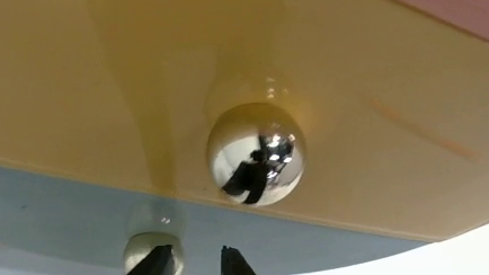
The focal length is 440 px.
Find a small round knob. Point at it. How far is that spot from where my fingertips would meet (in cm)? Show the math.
Where the fingertips would meet: pixel (192, 259), depth ~ 14.9 cm
Small round knob: pixel (257, 148), depth ~ 9.4 cm
Forward = object depth - fingertip depth = 9.4 - 14.9 = -5.5 cm
Right of the fingertips ~ 1.6 cm
Down from the fingertips ~ -3.0 cm
Total distance = sqrt(forward**2 + right**2 + down**2) = sqrt((-5.5)**2 + 1.6**2 + (-3.0)**2) = 6.5 cm
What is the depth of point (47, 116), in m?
0.098
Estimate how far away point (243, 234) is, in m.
0.156
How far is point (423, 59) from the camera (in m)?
0.087
